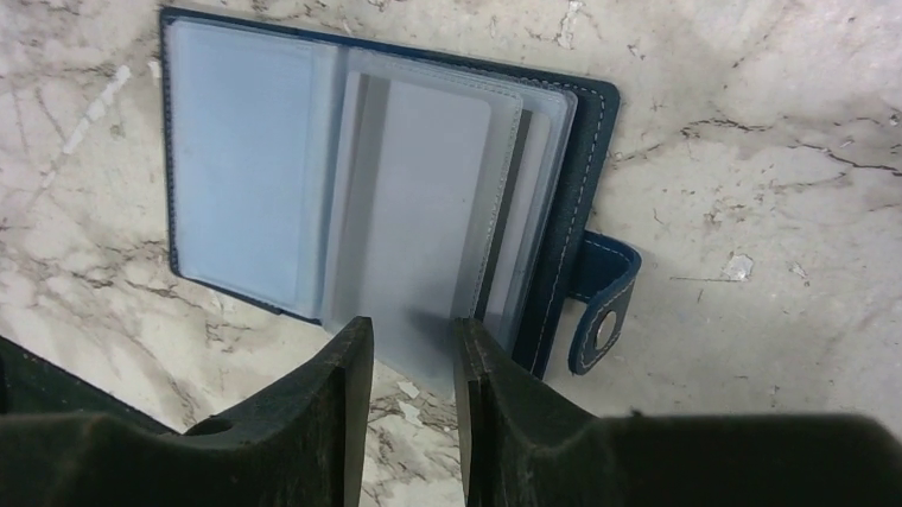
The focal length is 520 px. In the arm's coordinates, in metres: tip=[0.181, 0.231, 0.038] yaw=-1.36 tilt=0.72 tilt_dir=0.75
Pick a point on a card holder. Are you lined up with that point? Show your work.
Card holder: pixel (383, 166)
Going straight down, the gripper lands at: (437, 309)
Error right in the image ≈ -0.017 m
Error up in the image ≈ 0.045 m
Image right, in the arm's axes = (cos(yaw), sin(yaw)) = (cos(-1.36), sin(-1.36)) = (0.209, -0.978)
Image up, in the arm's axes = (-sin(yaw), cos(yaw)) = (0.978, 0.209)
Move = error right · image right + error up · image up = -0.017 · (0.209, -0.978) + 0.045 · (0.978, 0.209) = (0.040, 0.026) m
New position = tip + move = (0.181, 0.231) + (0.040, 0.026) = (0.221, 0.257) m
Distance to move = √(0.040² + 0.026²) = 0.048 m
Lined up (within 0.02 m)? 0.048 ≥ 0.02, so no
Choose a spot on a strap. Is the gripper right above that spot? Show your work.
Strap: pixel (607, 266)
Going straight down, the gripper lands at: (437, 309)
Error right in the image ≈ 0.050 m
Error up in the image ≈ 0.018 m
Image right, in the arm's axes = (cos(yaw), sin(yaw)) = (cos(-1.36), sin(-1.36)) = (0.209, -0.978)
Image up, in the arm's axes = (-sin(yaw), cos(yaw)) = (0.978, 0.209)
Move = error right · image right + error up · image up = 0.050 · (0.209, -0.978) + 0.018 · (0.978, 0.209) = (0.028, -0.045) m
New position = tip + move = (0.181, 0.231) + (0.028, -0.045) = (0.209, 0.186) m
Distance to move = √(0.028² + (-0.045)²) = 0.053 m
Lined up (within 0.02 m)? 0.053 ≥ 0.02, so no
